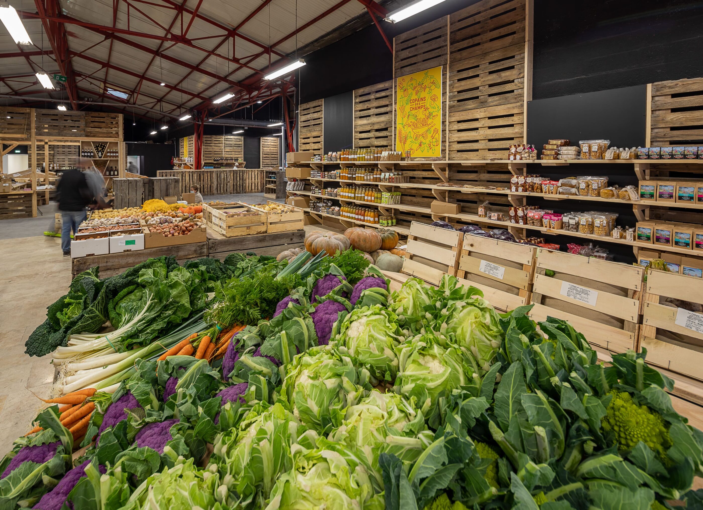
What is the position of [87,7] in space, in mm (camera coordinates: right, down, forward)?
(-7293, -6835, 10398)

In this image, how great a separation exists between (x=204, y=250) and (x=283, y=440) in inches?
162

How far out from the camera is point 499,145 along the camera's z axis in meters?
5.61

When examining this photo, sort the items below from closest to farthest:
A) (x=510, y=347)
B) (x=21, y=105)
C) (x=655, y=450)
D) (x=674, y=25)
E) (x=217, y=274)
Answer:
(x=655, y=450) < (x=510, y=347) < (x=217, y=274) < (x=674, y=25) < (x=21, y=105)

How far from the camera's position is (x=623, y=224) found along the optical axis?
174 inches

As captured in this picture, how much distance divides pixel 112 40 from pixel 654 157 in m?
15.1

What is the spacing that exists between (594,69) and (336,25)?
6075mm

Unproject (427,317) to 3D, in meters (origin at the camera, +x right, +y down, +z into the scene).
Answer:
(0.28, 0.23, 1.39)

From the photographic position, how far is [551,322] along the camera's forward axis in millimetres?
1198

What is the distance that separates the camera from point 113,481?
938 mm

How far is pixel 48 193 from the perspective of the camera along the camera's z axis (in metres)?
14.8

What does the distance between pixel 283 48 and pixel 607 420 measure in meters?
12.0

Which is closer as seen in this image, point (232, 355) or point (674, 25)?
point (232, 355)

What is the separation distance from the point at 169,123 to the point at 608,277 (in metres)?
28.8

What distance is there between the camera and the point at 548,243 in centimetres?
492

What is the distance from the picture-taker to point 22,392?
2.75 metres

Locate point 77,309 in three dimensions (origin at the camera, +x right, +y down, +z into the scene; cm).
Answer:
(-187, 38, 257)

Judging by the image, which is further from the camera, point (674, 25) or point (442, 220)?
point (442, 220)

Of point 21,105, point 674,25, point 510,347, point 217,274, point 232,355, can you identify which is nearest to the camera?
point 510,347

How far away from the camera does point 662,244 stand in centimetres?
381

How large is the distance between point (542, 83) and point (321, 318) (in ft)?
17.0

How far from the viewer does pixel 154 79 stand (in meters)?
16.5
